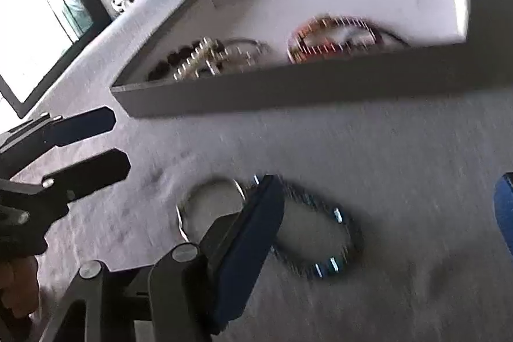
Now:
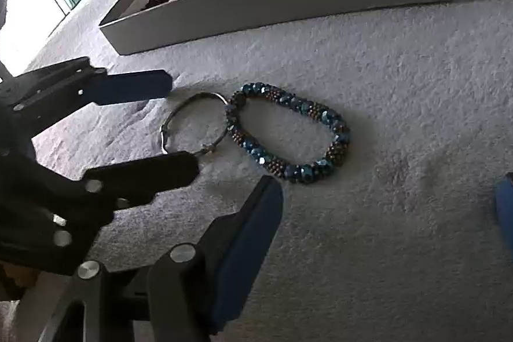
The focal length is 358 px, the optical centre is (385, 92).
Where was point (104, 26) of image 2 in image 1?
[115, 89]
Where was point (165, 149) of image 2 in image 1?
[183, 231]
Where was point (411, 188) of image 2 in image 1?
[419, 293]
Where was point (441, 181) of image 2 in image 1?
[447, 285]
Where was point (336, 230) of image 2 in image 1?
[351, 327]
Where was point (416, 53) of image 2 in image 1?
[426, 151]
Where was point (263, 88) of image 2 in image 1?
[278, 181]
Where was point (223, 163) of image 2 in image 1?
hidden
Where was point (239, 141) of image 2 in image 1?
hidden
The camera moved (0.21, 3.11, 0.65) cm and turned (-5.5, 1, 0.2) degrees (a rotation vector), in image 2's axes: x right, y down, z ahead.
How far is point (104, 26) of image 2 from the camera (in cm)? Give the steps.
In image 1: (115, 89)
Lens distortion: too large to triangulate
Depth: about 22.4 cm
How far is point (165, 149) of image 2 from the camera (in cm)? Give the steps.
In image 1: (183, 231)
Lens distortion: too large to triangulate
Depth: about 16.3 cm
